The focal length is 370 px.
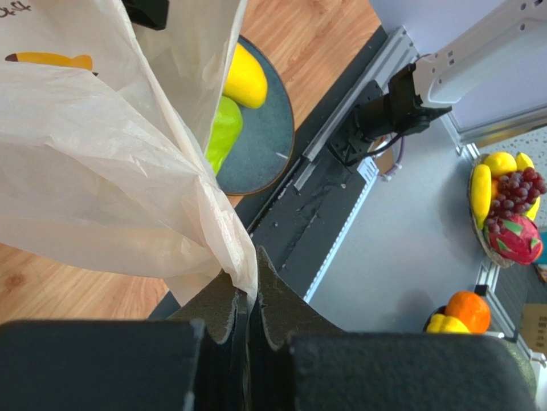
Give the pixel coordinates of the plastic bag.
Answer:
[53, 154]

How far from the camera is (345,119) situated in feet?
2.020

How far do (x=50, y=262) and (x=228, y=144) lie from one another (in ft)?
0.732

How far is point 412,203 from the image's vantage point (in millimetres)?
714

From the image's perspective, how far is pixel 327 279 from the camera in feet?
1.766

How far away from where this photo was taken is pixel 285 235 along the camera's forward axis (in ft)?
1.644

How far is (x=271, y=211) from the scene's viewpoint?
19.45 inches

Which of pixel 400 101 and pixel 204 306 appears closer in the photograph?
pixel 204 306

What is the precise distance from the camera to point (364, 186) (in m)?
0.628

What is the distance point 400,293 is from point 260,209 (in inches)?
12.52

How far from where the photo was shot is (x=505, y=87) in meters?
0.784

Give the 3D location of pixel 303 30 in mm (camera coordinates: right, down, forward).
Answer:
(47, -280, 598)

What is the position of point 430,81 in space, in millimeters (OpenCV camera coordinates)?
(202, -160, 489)

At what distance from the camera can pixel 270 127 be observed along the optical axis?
0.494 metres

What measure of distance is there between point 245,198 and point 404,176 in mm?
370

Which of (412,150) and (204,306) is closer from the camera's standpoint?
(204,306)

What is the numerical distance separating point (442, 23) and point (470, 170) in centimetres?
33.5

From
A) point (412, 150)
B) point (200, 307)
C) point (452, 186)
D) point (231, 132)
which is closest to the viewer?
point (200, 307)
